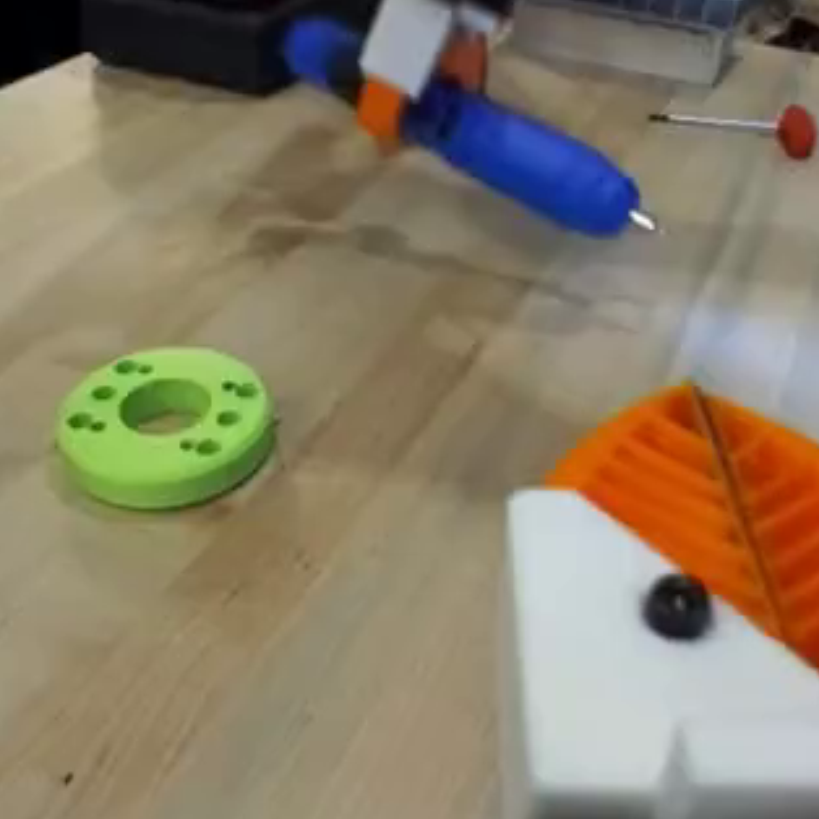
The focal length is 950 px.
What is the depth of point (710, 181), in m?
0.663
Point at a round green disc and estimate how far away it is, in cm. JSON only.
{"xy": [168, 416], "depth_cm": 42.5}
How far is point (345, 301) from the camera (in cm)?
51.5
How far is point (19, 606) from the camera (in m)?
0.344
